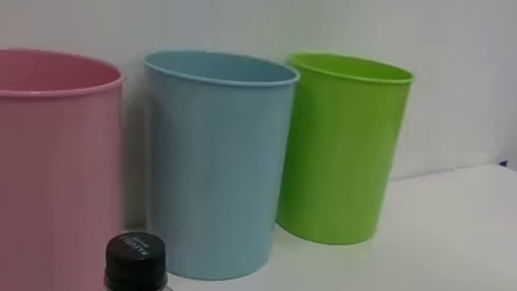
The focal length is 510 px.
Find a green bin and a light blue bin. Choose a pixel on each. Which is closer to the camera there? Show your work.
Green bin: at (344, 128), depth ≈ 60.3 cm
Light blue bin: at (215, 146), depth ≈ 49.2 cm
Depths: 49.2 < 60.3
Closer to the camera: light blue bin
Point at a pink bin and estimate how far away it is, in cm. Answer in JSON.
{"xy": [58, 130], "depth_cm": 37.1}
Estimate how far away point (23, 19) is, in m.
0.478
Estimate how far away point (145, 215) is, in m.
0.641
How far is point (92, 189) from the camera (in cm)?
41.6
